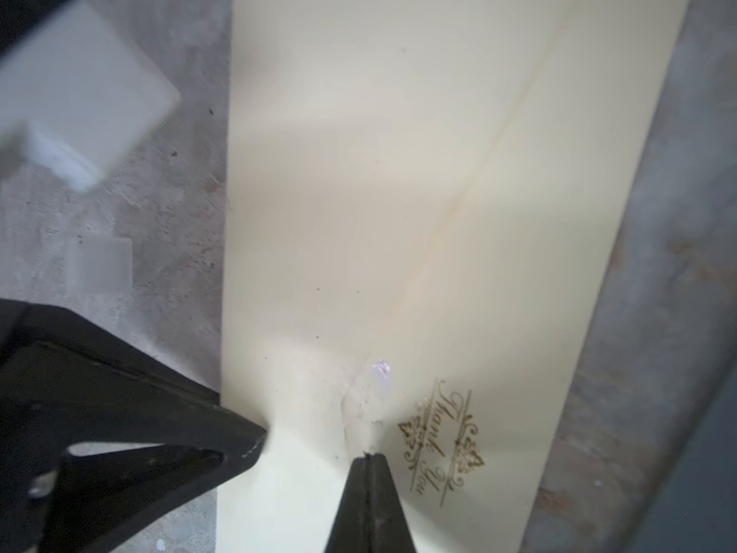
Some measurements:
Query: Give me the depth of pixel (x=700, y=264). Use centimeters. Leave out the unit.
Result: 6.6
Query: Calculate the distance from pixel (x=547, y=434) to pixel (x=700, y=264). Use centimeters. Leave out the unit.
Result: 4.8
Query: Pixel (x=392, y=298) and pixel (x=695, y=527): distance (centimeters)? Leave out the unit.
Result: 8.4
